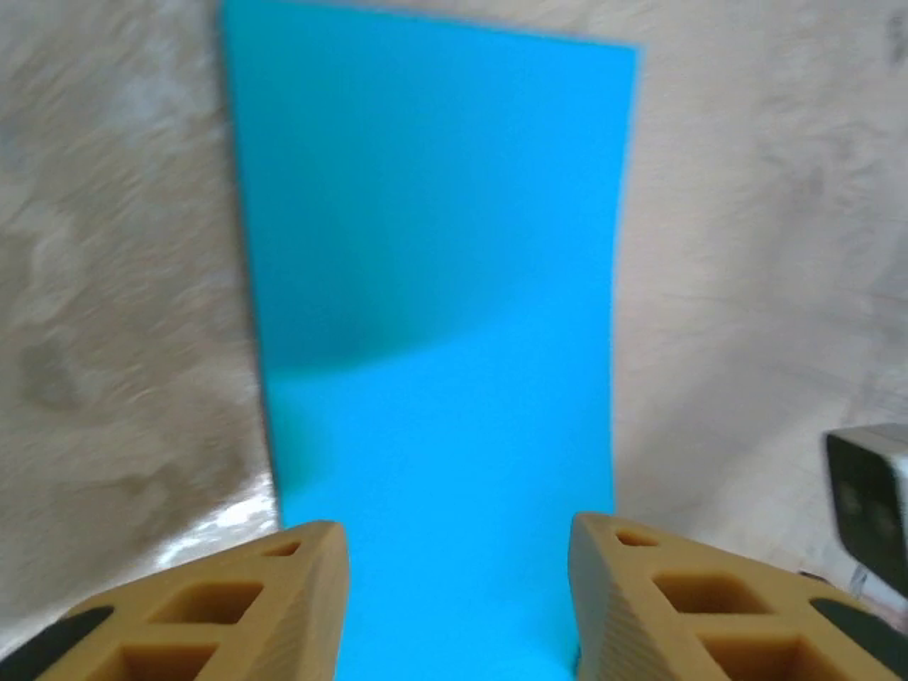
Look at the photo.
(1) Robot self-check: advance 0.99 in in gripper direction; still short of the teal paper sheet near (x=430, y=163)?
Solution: Yes
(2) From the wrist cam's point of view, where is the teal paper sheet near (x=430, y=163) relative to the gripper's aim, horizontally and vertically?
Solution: Left by 0.2 in, then up by 2.2 in
